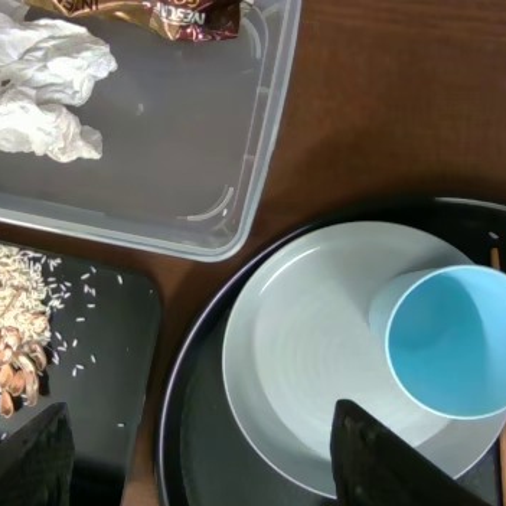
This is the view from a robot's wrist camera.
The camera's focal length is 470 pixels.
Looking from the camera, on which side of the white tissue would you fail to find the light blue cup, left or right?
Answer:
left
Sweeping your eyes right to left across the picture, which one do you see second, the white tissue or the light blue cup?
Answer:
the white tissue
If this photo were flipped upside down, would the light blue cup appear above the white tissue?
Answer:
yes
